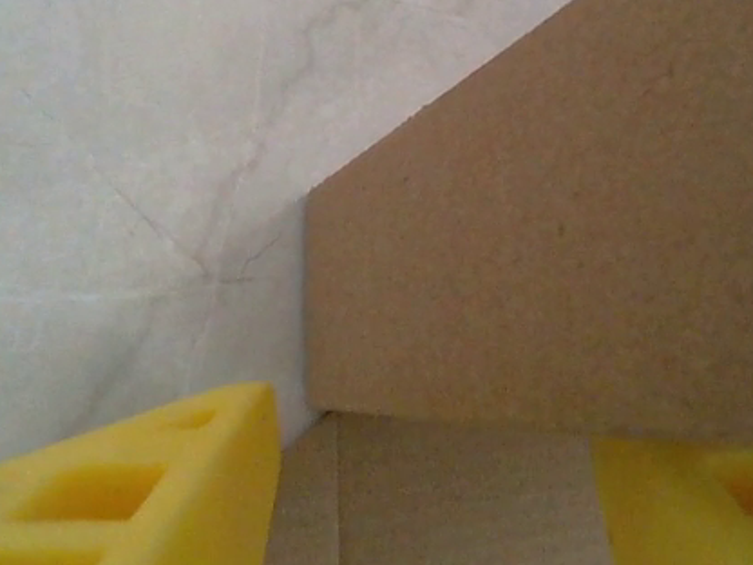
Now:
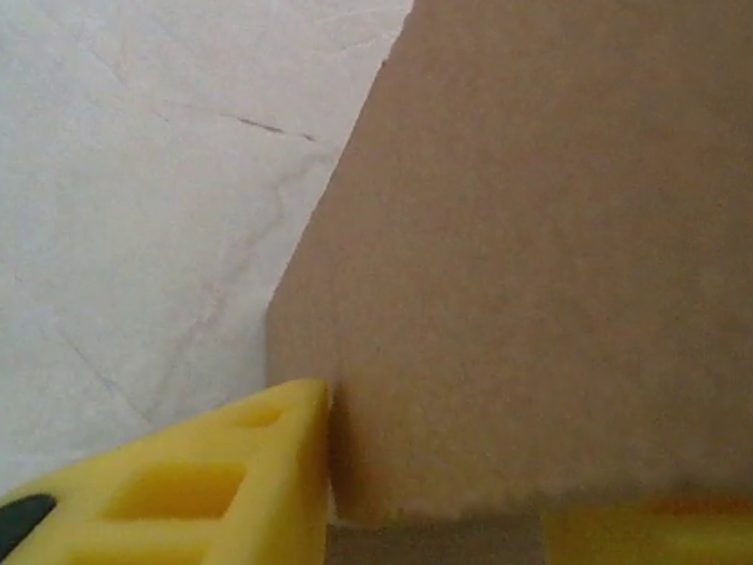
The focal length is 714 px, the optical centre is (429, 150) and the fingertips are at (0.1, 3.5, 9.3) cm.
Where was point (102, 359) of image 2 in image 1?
[145, 200]
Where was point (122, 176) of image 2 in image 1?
[145, 9]
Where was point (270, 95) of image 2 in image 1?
out of view
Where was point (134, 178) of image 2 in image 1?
[159, 12]
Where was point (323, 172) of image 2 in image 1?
[351, 20]
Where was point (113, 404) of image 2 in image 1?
[161, 245]
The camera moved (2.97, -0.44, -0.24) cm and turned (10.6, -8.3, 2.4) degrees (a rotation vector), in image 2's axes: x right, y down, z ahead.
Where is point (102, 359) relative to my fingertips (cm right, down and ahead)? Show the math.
Match in image 1: (145, 200)
Lens distortion: small
Corrected for the turn = (145, 200) rotated by (-10.6, 8.3, -2.4) degrees = (257, 341)
Shift in x = 257 - 102 = 155 px
Pixels from centre = 257 - 429 = -172 px
Depth = (focal length · move right - pixels from centre · move ahead) / shift = (714 · 2.97 - (-172) · (-0.24)) / 155 = (2120.58 - 41.28) / 155 = 2079.3 / 155 = 13.4 cm
Right of the camera = (x - centre x) · depth / focal length = (102 - 429) · 13.4 / 714 = -6.1 cm
Down from the camera = (y - centre y) · depth / focal length = (359 - 150) · 13.4 / 714 = 3.9 cm
From the fingertips = (right, down, depth) - fingertips = (-6.1, 3.9, 13.4) - (0.1, 3.5, 9.3) = (-6.2, 0.4, 4.1) cm
Between the fingers? no
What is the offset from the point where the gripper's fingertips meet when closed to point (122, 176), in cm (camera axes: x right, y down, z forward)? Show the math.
Match in image 1: (145, 9)
Lens distortion: small
Corrected for the turn = (145, 9) rotated by (-10.6, 8.3, -2.4) degrees = (260, 155)
Shift in x = 260 - 122 = 138 px
Pixels from centre = 260 - 429 = -169 px
Depth = (focal length · move right - pixels from centre · move ahead) / shift = (714 · 2.97 - (-169) · (-0.24)) / 138 = (2120.58 - 40.56) / 138 = 2080.02 / 138 = 15.1 cm
Right of the camera = (x - centre x) · depth / focal length = (122 - 429) · 15.1 / 714 = -6.5 cm
Down from the camera = (y - centre y) · depth / focal length = (176 - 150) · 15.1 / 714 = 0.5 cm
From the fingertips = (right, down, depth) - fingertips = (-6.5, 0.5, 15.1) - (0.1, 3.5, 9.3) = (-6.6, -3.0, 5.8) cm
Between the fingers? no
